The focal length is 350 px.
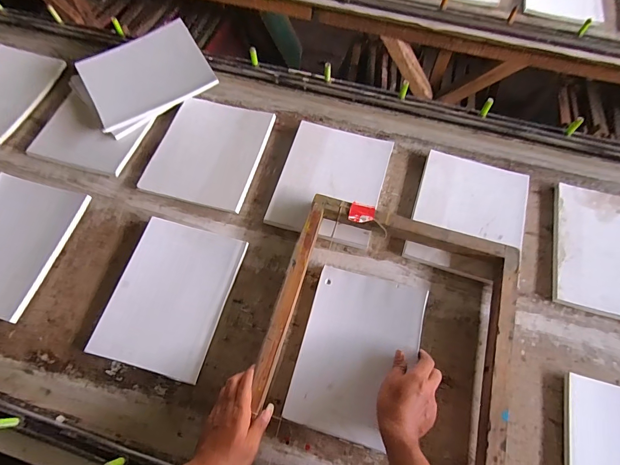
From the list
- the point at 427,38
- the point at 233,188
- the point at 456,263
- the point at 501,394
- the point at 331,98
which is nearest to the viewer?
the point at 501,394

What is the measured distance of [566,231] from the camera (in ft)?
2.289

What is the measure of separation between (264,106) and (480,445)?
0.800m

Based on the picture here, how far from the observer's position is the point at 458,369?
2.012 ft

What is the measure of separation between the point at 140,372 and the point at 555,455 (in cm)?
69.3

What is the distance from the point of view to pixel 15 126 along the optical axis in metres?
0.810

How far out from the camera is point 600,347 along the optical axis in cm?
61.8

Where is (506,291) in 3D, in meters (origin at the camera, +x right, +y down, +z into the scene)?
(0.346, 0.105, 0.617)

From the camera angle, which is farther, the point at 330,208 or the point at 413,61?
the point at 413,61

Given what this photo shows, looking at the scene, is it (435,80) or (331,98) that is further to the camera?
(435,80)

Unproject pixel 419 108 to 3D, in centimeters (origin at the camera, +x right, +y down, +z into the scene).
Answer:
(25.7, -29.1, 82.8)

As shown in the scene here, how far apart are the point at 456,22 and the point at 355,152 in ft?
1.734

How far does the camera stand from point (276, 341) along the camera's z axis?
0.587 m

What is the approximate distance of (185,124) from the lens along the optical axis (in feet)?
2.666

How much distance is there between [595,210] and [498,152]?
8.74 inches

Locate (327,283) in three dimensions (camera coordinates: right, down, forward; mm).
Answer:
(34, 96, 665)

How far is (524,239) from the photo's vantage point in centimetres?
70.1

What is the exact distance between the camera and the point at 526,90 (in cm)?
150.6

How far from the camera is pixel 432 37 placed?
1.025 metres

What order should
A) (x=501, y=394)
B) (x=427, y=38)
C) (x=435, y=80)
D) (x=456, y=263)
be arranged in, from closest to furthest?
(x=501, y=394)
(x=456, y=263)
(x=427, y=38)
(x=435, y=80)

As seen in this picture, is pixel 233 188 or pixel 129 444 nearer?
pixel 129 444

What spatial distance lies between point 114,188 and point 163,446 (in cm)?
50.9

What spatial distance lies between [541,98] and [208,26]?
1.411 m
